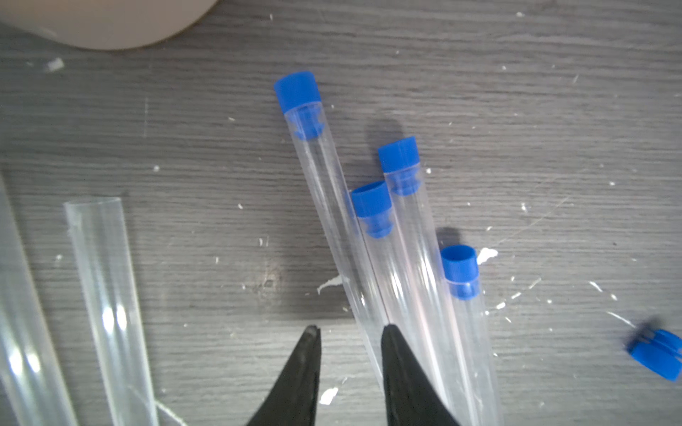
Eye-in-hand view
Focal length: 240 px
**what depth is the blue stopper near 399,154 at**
Roughly 3.5 inches.

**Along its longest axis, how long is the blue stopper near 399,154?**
Roughly 0.6 inches.

